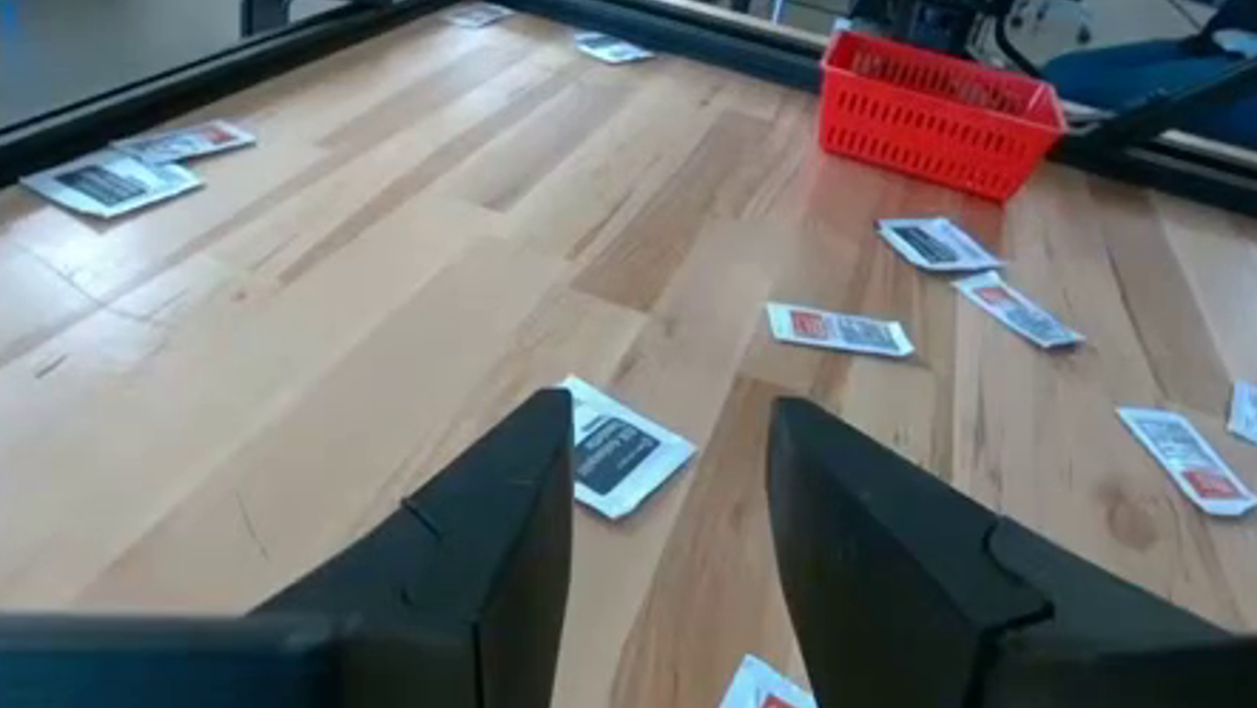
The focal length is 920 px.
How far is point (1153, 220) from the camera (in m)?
0.62
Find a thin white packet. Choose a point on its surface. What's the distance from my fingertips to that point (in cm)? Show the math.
Where the fingertips would meet: at (690, 447), depth ≈ 11.0 cm
Thin white packet: at (1161, 430), depth ≈ 39.5 cm
Ahead = object depth − fingertip depth = 39.5 − 11.0 = 28.5 cm
Right of the fingertips ≈ 23.1 cm
Down from the fingertips ≈ 4.3 cm
Total distance = √(ahead² + right² + down²) = √(28.5² + 23.1² + 4.3²) = 36.9 cm
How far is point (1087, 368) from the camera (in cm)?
43.2
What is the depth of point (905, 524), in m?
0.07
